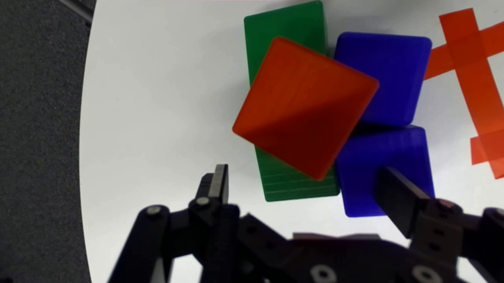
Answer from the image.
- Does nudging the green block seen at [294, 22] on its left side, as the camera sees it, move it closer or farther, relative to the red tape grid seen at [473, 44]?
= closer
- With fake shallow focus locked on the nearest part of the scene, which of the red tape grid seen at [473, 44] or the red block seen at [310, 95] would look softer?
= the red tape grid
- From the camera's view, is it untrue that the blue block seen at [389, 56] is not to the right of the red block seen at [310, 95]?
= yes
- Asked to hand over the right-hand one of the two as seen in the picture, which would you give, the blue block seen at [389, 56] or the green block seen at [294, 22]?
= the blue block
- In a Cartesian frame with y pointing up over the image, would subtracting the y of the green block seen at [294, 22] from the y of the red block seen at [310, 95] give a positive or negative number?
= negative
